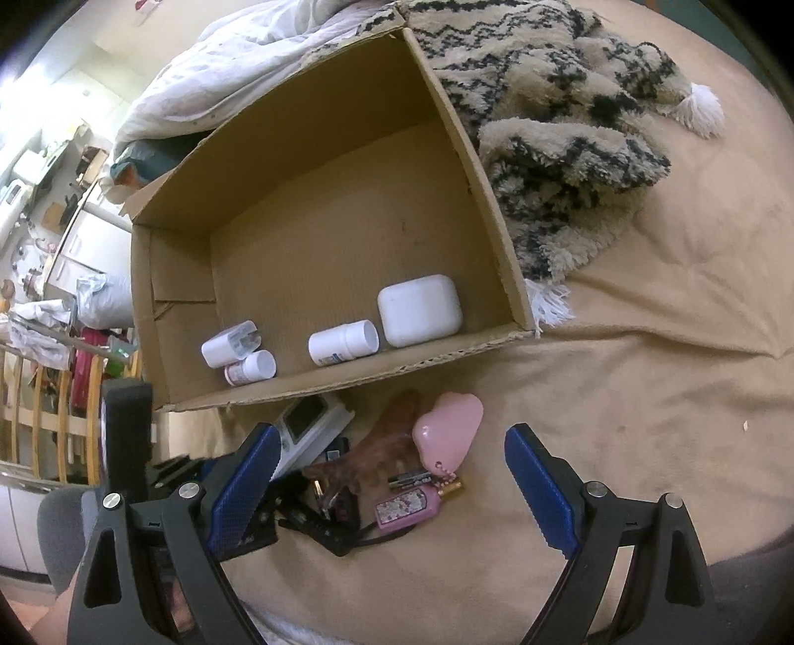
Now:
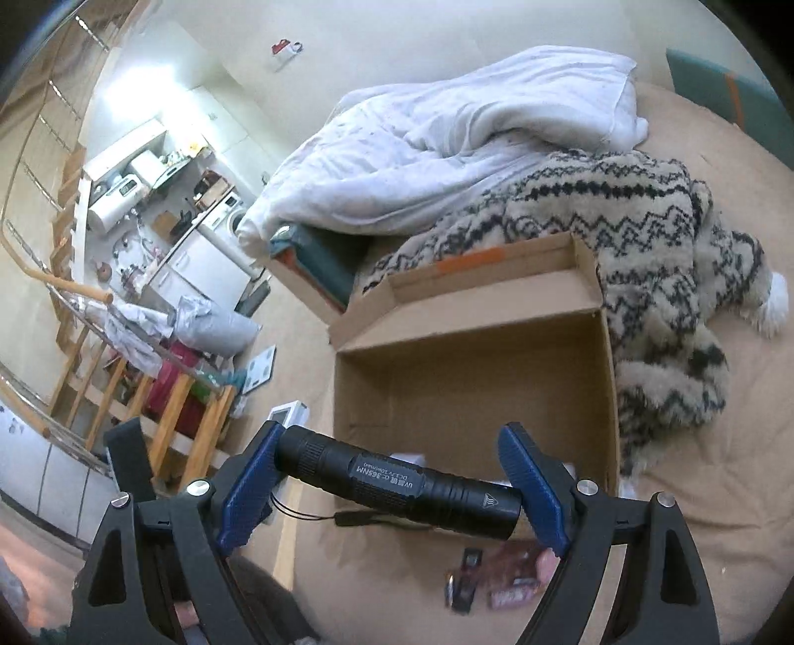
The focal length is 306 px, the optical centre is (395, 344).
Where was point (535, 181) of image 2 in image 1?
[370, 18]
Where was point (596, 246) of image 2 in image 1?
[442, 48]
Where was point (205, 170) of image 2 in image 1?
[84, 149]
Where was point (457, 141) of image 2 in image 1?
[303, 24]
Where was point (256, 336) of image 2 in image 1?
hidden
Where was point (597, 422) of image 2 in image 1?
[471, 210]
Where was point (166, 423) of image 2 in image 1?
[91, 414]
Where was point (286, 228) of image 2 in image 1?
[126, 150]
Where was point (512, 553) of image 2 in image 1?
[384, 433]
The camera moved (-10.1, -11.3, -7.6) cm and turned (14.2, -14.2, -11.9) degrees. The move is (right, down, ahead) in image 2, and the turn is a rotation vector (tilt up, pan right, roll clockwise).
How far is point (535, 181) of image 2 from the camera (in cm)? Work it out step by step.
Match in image 1: (370, 18)
Lens distortion: too large to triangulate
Depth ≈ 40.4 cm
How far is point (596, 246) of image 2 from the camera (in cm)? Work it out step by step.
Match in image 1: (442, 48)
Lens distortion: too large to triangulate
Depth ≈ 33.5 cm
